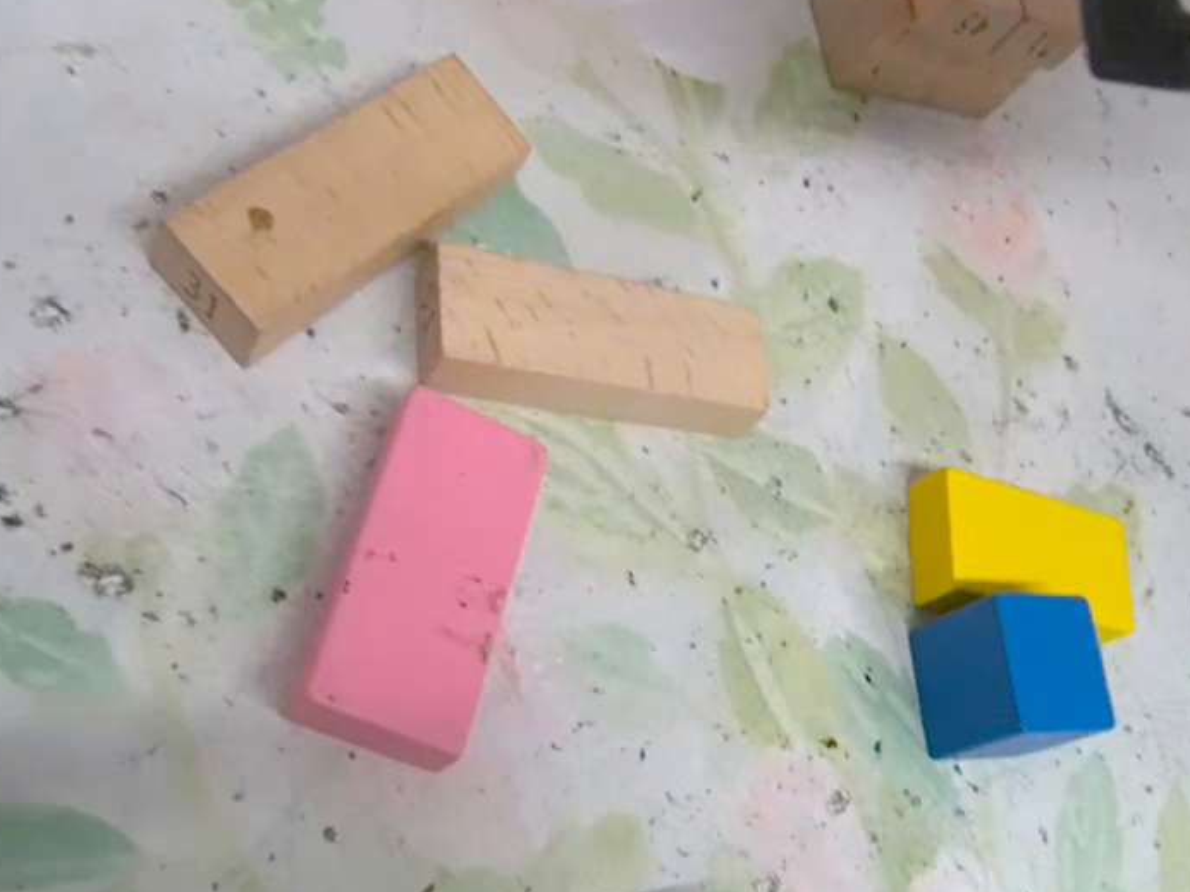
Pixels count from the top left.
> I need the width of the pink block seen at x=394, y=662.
Around 2.8 centimeters.
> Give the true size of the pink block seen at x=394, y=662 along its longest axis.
Around 6.1 centimeters.
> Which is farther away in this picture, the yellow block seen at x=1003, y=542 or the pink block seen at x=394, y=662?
The yellow block.
